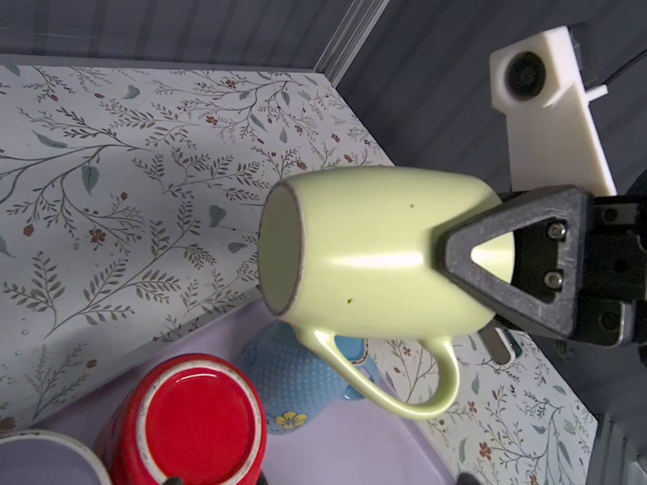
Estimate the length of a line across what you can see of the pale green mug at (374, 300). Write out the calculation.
Actual size ≈ 10.1 cm
Endpoints: (369, 399), (382, 166)
Size in the image = √((382 - 369)² + (399 - 166)²) = 233 px
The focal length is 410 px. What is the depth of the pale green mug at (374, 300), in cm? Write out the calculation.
Distance = focal length × actual size / size in the image = 410 × 10.1 / 233 = 17.8 cm
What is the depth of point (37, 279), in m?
0.303
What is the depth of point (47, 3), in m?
0.406
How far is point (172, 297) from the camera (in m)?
0.354
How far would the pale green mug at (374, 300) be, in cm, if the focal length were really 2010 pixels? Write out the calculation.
Distance = focal length × actual size / size in the image = 2010 × 10.1 / 233 = 87.1 cm
